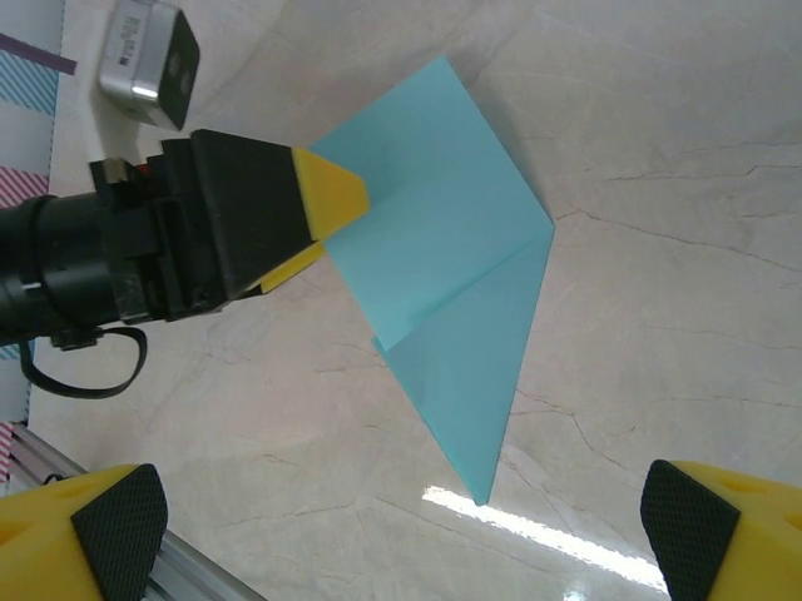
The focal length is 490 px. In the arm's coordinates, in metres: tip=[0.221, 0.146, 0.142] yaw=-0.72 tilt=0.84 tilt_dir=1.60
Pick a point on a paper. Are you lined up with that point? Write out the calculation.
Paper: at (441, 266)
Where the gripper would land, going straight down: (605, 416)
Offset right in the picture: about -0.067 m
Offset up in the picture: about 0.067 m
Picture right, in the arm's axes = (cos(yaw), sin(yaw)) = (cos(-0.72), sin(-0.72)) = (0.752, -0.659)
Picture up, in the arm's axes = (-sin(yaw), cos(yaw)) = (0.659, 0.752)
Move = offset right * picture right + offset up * picture up = -0.067 * (0.752, -0.659) + 0.067 * (0.659, 0.752) = (-0.006, 0.095) m
New position = tip + move = (0.221, 0.146) + (-0.006, 0.095) = (0.215, 0.241) m
Distance to move = sqrt((-0.006)^2 + 0.095^2) = 0.095 m
Lined up (within 0.02 m)? 0.095 >= 0.02, so no
